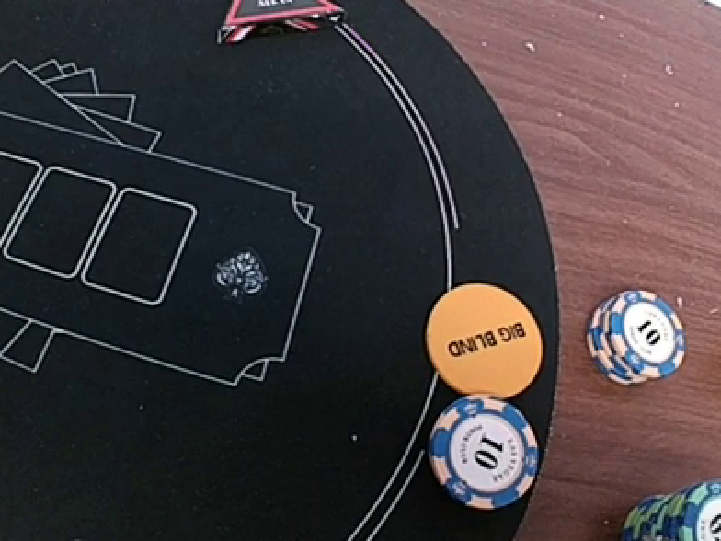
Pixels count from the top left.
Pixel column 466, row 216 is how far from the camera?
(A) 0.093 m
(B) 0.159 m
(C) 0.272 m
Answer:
(C) 0.272 m
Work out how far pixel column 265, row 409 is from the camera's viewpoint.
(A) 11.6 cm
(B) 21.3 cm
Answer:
(B) 21.3 cm
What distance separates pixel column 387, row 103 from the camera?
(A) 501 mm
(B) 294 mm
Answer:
(B) 294 mm
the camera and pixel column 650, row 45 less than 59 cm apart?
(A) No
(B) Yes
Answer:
(B) Yes
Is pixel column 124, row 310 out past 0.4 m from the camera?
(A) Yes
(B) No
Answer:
(B) No
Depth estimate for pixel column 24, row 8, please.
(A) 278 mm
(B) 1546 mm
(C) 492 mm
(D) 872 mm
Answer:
(A) 278 mm
